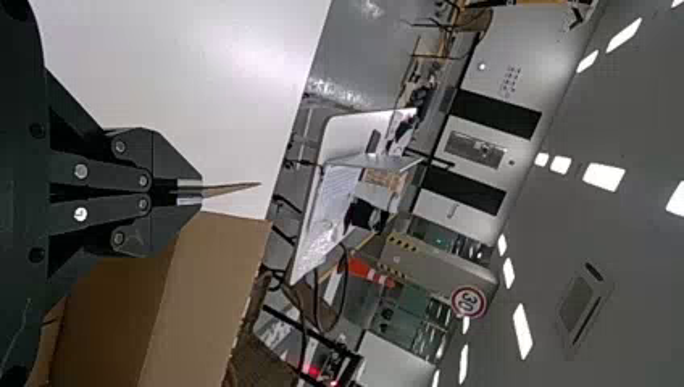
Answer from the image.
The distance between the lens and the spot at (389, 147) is 1.71 m.
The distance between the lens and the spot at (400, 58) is 3.96 m.
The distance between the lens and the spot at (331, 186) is 1.17 m.
